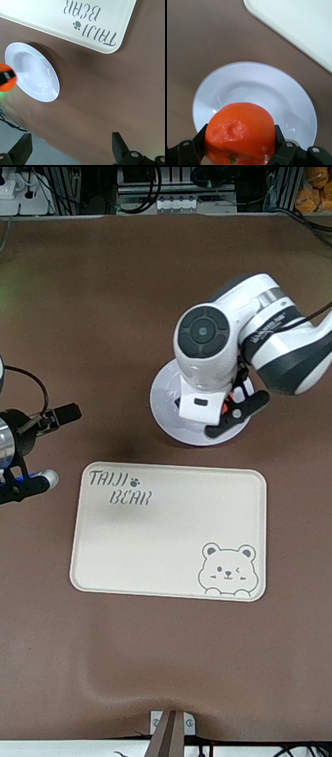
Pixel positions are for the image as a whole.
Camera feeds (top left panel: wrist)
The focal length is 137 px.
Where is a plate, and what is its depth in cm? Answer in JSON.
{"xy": [36, 74], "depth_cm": 46.6}
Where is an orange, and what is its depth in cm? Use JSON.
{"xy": [11, 83], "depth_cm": 34.1}
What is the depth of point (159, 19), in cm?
23.5
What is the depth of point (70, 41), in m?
0.328
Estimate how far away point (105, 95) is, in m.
0.392
